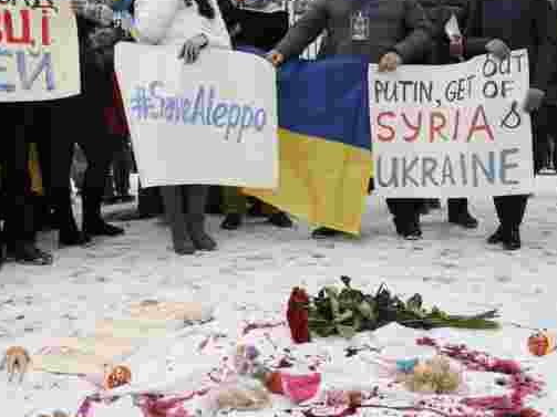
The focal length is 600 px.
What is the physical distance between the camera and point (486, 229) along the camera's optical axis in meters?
4.15

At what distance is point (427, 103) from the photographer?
377 centimetres

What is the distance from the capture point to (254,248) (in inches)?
151

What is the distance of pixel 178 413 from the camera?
170cm

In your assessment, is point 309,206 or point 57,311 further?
point 309,206

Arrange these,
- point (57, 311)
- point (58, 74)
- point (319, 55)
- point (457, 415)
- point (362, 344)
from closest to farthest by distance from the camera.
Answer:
1. point (457, 415)
2. point (362, 344)
3. point (57, 311)
4. point (58, 74)
5. point (319, 55)

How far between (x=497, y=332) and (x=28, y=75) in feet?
9.51

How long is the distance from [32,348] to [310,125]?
2.29 m

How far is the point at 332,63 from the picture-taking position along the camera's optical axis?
12.8ft

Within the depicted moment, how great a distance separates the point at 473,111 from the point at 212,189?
2.39 meters

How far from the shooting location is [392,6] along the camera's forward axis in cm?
379

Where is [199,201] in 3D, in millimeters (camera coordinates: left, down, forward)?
(488, -42, 3898)

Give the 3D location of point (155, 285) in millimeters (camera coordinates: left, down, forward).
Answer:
(605, 389, 3090)

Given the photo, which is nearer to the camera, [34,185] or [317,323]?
[317,323]

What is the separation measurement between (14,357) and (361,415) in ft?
3.92

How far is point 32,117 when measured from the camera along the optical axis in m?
3.79

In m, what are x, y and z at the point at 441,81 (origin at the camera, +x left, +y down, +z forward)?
(-1.04, -0.81, 3.73)

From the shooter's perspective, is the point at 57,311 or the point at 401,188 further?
the point at 401,188

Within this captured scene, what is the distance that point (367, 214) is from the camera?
499cm

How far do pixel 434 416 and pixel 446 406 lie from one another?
0.22ft

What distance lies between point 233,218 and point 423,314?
8.09 feet

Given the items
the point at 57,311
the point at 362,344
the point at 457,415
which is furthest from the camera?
the point at 57,311

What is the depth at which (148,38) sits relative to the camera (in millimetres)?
3595
